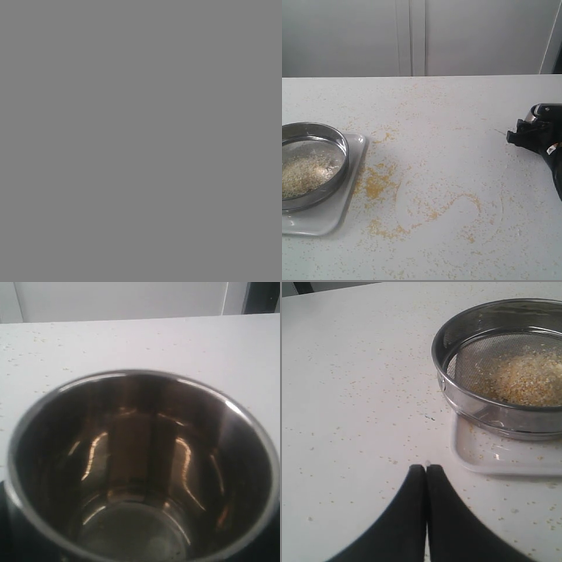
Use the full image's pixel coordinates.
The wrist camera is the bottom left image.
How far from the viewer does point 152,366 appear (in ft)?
0.874

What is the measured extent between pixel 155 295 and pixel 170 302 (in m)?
0.045

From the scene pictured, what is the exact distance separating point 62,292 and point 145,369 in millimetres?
588

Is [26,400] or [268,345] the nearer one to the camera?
[26,400]

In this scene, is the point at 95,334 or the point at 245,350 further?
the point at 95,334

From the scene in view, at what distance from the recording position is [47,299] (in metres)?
0.740

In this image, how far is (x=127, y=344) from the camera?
1.003 feet

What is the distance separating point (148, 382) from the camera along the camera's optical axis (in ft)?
0.351

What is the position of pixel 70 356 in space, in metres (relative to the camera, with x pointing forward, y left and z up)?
(0.287, 0.070, 0.066)

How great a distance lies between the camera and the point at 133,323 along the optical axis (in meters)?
0.357

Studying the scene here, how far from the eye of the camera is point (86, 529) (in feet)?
0.234

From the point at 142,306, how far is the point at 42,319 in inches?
10.77

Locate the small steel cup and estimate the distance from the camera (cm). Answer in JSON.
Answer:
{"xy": [141, 475], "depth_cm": 10.4}

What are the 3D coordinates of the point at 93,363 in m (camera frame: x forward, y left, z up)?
(0.273, 0.044, 0.056)

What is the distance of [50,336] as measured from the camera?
32.8 cm

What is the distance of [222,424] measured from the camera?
0.102m

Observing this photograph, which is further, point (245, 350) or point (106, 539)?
point (245, 350)
